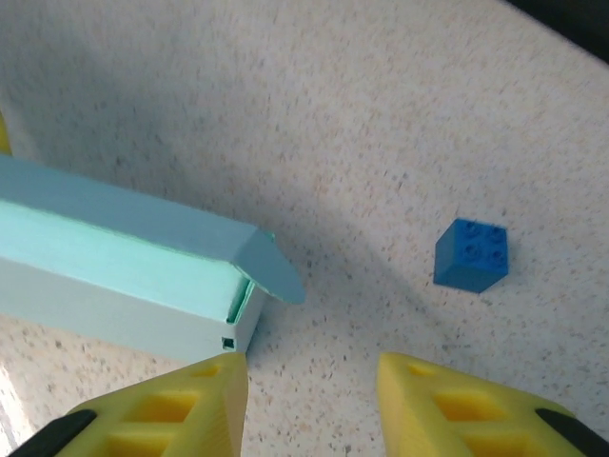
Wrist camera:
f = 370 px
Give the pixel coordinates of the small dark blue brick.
(471, 254)
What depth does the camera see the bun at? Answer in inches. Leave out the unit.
not in the image
